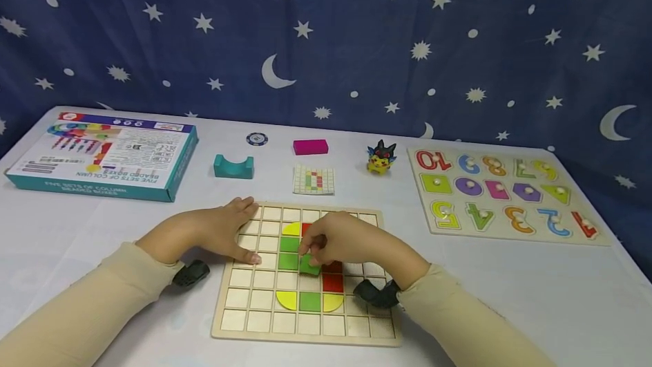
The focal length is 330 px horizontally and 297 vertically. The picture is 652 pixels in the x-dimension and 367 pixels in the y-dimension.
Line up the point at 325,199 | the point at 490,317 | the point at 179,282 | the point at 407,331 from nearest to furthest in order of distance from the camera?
1. the point at 490,317
2. the point at 179,282
3. the point at 407,331
4. the point at 325,199

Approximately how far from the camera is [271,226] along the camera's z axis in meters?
0.473

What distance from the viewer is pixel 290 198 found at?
0.520 m

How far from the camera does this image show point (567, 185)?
0.647 meters

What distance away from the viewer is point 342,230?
0.358 m

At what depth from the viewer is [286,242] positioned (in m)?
0.451

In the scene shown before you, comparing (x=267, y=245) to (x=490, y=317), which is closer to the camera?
(x=490, y=317)

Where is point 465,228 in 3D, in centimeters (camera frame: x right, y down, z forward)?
(21.8, 7.9, 52.9)

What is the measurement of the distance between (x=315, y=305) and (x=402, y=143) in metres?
0.414

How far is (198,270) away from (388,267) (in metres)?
0.223

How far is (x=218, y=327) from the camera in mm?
354

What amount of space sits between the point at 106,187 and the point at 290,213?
10.54 inches

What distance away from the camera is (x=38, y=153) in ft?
1.538

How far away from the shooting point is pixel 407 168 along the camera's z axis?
619mm

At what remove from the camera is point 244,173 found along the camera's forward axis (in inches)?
20.92

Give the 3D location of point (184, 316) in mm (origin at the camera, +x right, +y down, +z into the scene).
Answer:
(-163, 170, 359)

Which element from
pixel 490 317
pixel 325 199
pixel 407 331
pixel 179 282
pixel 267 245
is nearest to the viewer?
pixel 490 317

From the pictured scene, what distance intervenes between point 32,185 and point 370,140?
563mm

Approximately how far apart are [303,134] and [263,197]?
0.196 metres

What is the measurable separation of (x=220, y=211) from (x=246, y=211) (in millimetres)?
65

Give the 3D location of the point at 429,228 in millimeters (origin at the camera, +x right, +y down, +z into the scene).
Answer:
(160, 78, 519)

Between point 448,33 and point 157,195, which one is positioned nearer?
point 157,195

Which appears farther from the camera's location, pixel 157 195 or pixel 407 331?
pixel 157 195
